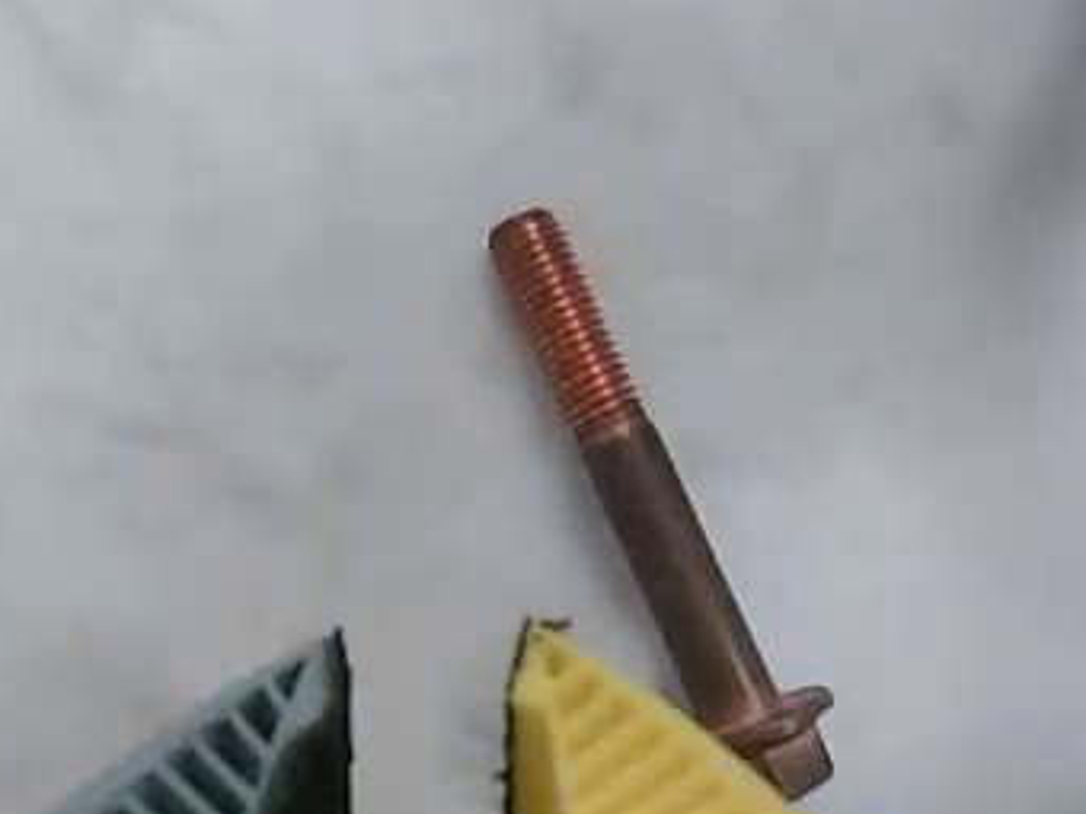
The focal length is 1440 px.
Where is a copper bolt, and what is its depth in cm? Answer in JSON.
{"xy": [650, 496], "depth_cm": 18.3}
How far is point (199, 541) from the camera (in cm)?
17.9
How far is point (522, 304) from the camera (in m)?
0.188
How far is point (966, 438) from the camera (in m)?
0.198
